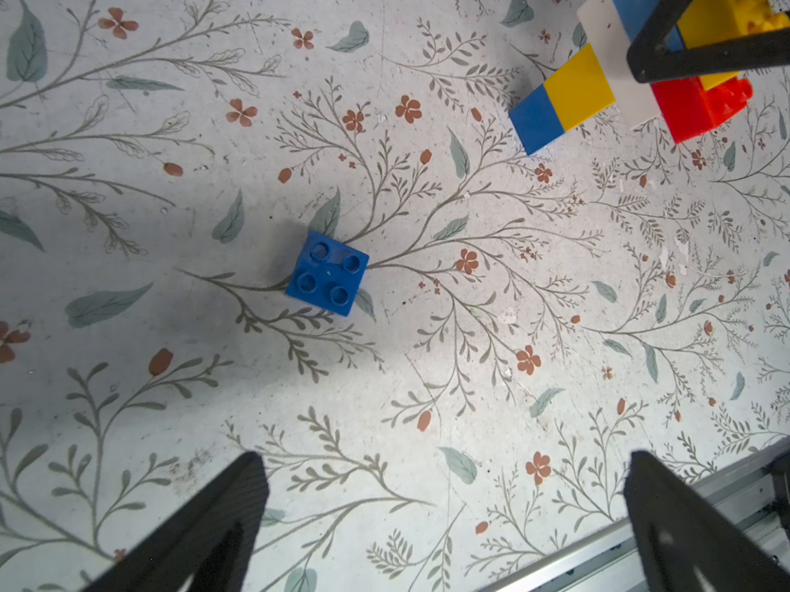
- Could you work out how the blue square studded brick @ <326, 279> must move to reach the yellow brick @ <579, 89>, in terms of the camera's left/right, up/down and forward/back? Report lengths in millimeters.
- Right 133 millimetres / up 99 millimetres / forward 28 millimetres.
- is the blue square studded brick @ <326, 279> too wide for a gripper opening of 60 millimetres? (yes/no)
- No.
